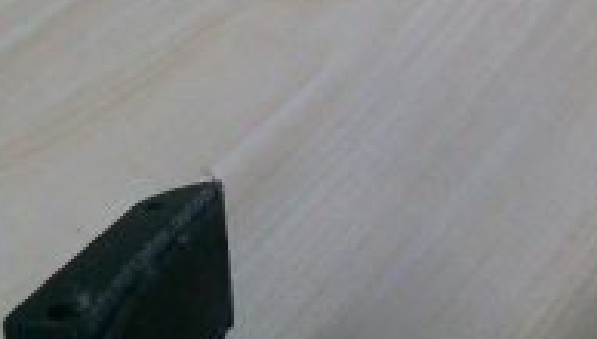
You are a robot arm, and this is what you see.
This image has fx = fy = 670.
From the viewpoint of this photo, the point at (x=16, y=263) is 14.5 cm away.
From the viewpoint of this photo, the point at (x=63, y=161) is 15.4 cm away.
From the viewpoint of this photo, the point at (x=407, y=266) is 12.9 cm away.
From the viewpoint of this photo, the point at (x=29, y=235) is 14.7 cm away.
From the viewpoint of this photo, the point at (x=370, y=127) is 14.4 cm away.
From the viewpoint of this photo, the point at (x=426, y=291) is 12.6 cm away.
